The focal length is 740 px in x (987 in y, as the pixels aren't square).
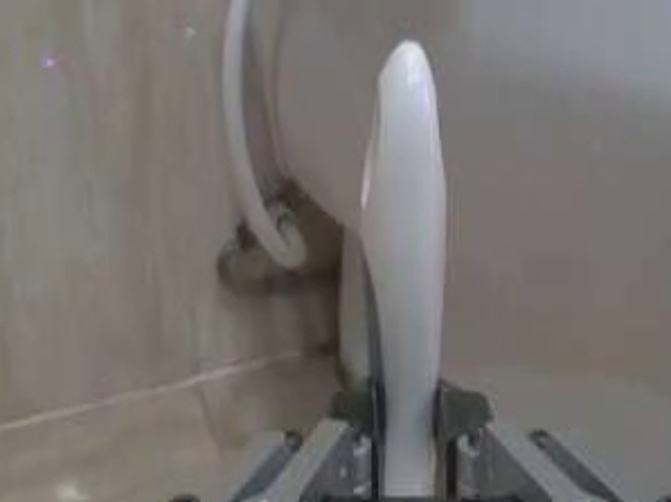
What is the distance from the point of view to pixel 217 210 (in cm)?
77.7

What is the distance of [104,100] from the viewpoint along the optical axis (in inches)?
26.95

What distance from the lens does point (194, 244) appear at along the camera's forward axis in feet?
2.55

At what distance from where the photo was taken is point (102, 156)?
69.1cm

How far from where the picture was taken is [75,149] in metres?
0.68

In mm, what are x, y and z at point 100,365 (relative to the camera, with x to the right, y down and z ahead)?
(-229, 82, 724)

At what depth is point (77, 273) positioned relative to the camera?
699 mm

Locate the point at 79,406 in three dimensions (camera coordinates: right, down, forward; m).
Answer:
(-0.243, 0.110, 0.713)

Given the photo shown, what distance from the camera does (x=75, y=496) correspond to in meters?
0.60

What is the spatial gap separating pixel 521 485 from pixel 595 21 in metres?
0.28

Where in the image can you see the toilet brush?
[401,255]

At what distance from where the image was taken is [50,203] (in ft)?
2.23

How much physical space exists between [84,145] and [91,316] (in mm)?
124
